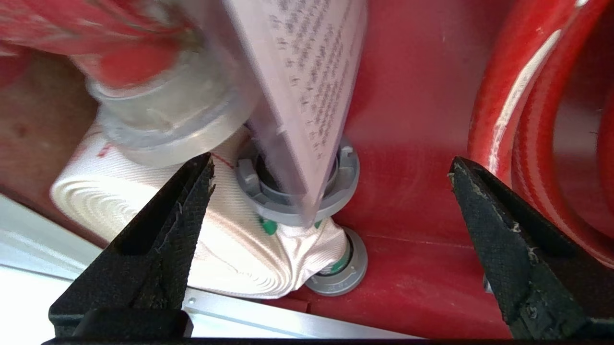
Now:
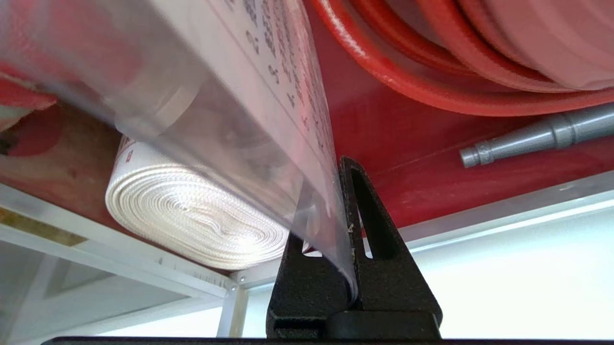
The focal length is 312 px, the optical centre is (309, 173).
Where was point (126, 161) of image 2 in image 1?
[99, 155]
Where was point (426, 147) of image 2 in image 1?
[446, 237]
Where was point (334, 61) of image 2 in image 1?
[408, 127]
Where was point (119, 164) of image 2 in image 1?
[87, 152]
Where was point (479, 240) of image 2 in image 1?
out of view
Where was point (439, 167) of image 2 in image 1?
[449, 264]
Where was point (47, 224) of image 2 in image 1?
out of view
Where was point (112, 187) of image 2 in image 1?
[67, 182]
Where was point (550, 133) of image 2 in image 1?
hidden
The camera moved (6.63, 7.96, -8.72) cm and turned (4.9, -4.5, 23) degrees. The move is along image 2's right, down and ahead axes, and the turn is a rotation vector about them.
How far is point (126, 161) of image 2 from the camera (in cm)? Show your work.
In image 1: (99, 155)
Lens distortion: small
With the camera's turn undone = (99, 155) rotated by (-4.9, 4.5, -23) degrees = (145, 257)
Shift in y = 257 - 161 = 96 px
Pixels from centre = 257 - 173 = 84 px
Depth = (focal length × move down - pixels from centre × move ahead) / shift = (312 × 7.96 - 84 × (-8.72)) / 96 = (2483.52 - (-732.48)) / 96 = 3216 / 96 = 33.5 cm
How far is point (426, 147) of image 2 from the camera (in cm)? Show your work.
In image 1: (446, 237)
Lens distortion: small
With the camera's turn undone = (446, 237) rotated by (-4.9, 4.5, -23) degrees = (499, 200)
Shift in x = 499 - 426 = 73 px
Pixels from centre = 499 - 309 = 190 px
Depth = (focal length × move right - pixels from centre × move ahead) / shift = (312 × 6.63 - 190 × (-8.72)) / 73 = (2068.56 - (-1656.8)) / 73 = 3725.36 / 73 = 51.0 cm
